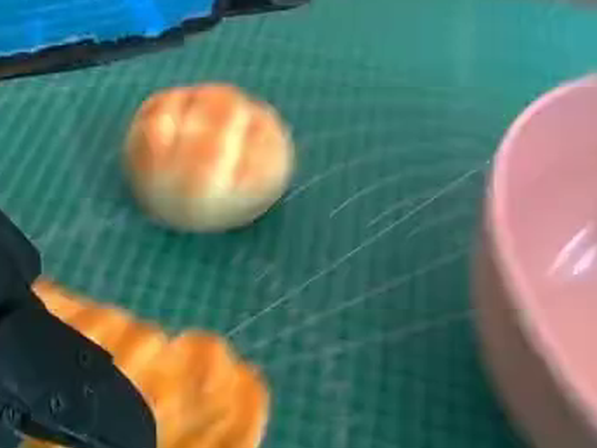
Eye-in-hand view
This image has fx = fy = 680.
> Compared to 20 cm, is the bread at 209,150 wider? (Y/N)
N
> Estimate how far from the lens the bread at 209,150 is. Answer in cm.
29.7 cm
